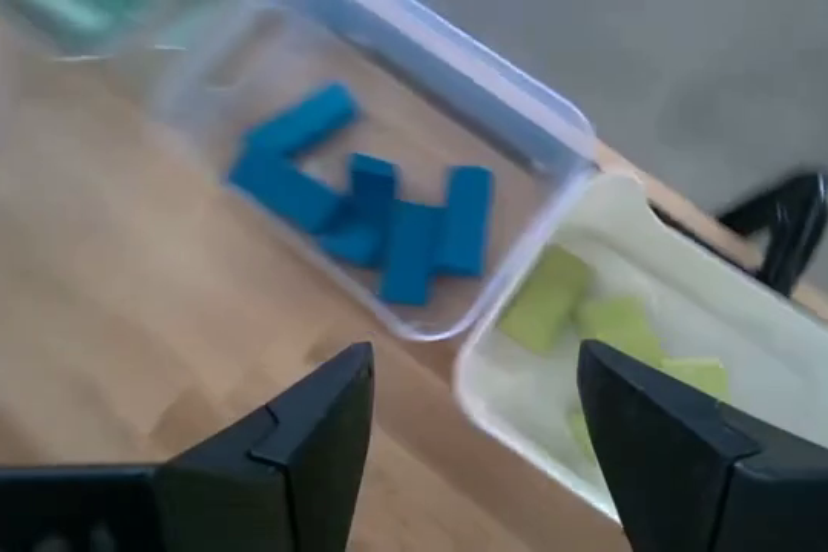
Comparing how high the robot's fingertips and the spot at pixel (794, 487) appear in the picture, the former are higher.
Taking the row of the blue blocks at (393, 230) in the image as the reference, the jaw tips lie below it.
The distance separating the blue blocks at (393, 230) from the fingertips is 196 mm.
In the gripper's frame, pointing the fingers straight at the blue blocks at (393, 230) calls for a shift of 35 mm left and 22 mm down.
